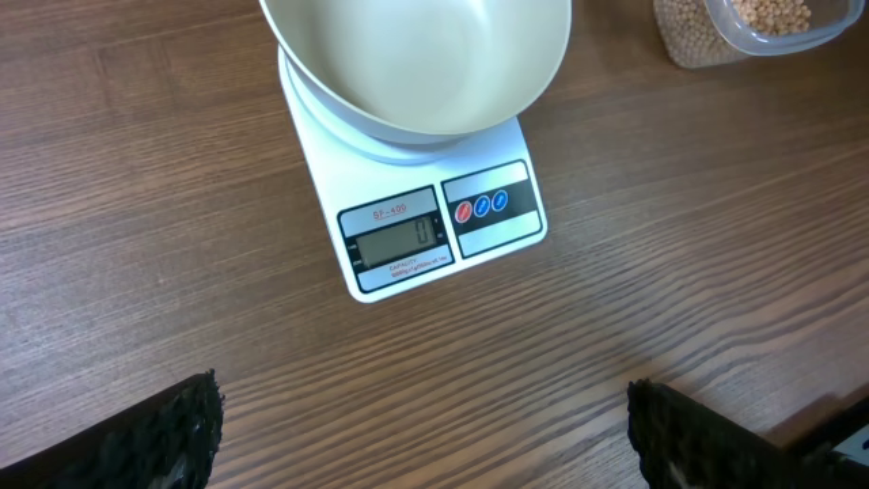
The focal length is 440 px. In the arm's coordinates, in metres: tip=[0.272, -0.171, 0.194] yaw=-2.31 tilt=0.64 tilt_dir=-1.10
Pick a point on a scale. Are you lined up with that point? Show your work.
Scale: pixel (441, 232)
Going straight down, the gripper lands at: (353, 337)
Error right in the picture ~ 0.056 m
Error up in the picture ~ 0.070 m
Picture right, in the arm's axes = (cos(yaw), sin(yaw)) = (cos(-2.31), sin(-2.31)) = (-0.674, -0.739)
Picture up, in the arm's axes = (-sin(yaw), cos(yaw)) = (0.739, -0.674)
Move = error right * picture right + error up * picture up = 0.056 * (-0.674, -0.739) + 0.070 * (0.739, -0.674) = (0.014, -0.089) m
Goal = tip + move = (0.272, -0.171) + (0.014, -0.089) = (0.286, -0.260) m
Distance to move = sqrt(0.014**2 + (-0.089)**2) = 0.090 m
Lined up (within 0.02 m)? 0.090 >= 0.02, so no
